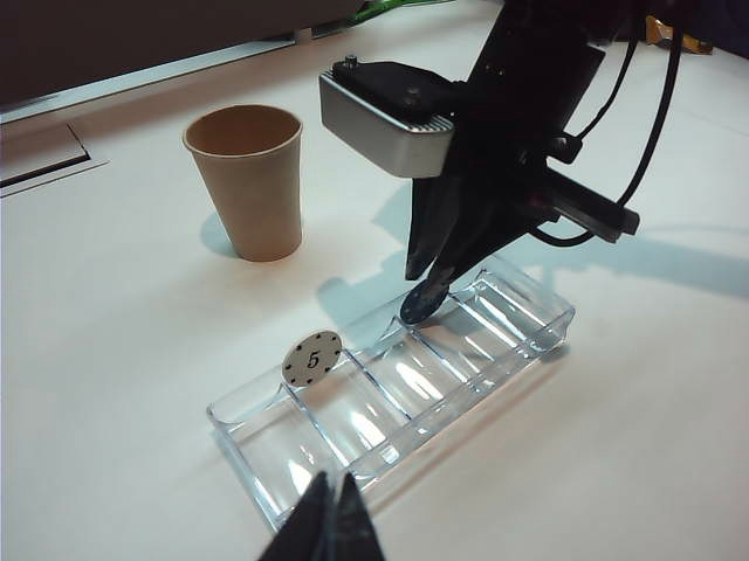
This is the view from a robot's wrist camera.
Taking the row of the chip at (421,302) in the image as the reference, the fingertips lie below it.
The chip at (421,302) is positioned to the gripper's right.
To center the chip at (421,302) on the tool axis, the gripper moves 3 cm right and 9 cm down.
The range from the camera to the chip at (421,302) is 33 cm.
